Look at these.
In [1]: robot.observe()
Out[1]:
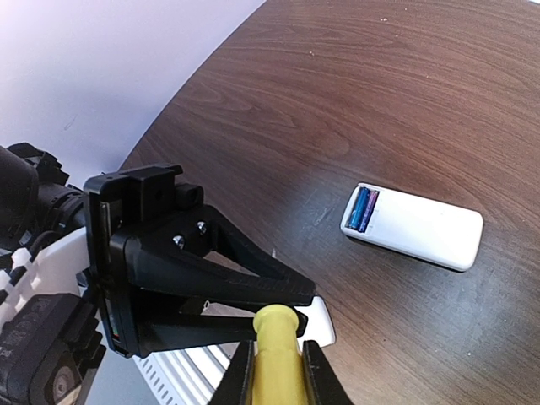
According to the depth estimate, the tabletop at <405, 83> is 31.9 centimeters from the camera.
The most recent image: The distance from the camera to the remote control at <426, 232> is 22.7 centimeters.
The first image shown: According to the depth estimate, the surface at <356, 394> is 20.9 centimeters from the camera.
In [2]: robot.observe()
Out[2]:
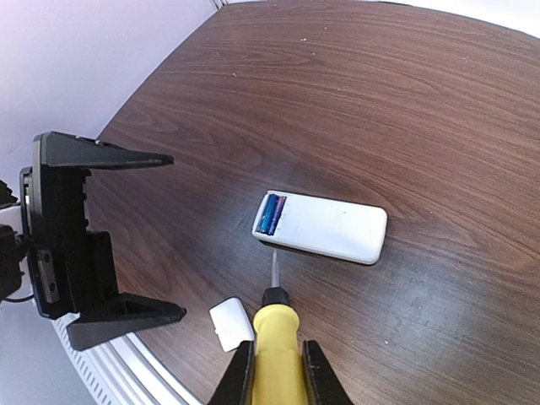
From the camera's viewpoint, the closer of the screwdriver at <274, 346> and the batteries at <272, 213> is the screwdriver.
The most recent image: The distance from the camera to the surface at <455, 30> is 35.9 centimeters.
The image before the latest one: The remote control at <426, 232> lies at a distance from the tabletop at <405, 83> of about 20.2 centimeters.
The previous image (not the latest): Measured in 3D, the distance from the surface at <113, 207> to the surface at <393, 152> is 27.3 centimeters.
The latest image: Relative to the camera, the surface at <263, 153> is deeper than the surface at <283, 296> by 23.6 centimeters.
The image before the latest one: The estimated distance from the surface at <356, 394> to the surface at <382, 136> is 26.9 centimeters.
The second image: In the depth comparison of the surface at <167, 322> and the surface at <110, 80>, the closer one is the surface at <167, 322>.
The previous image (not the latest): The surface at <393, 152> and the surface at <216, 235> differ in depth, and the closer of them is the surface at <216, 235>.
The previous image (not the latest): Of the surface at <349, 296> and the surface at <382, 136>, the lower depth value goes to the surface at <349, 296>.
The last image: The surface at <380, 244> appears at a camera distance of 24.5 centimeters.
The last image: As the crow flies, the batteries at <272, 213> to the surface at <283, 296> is 17.9 centimeters.
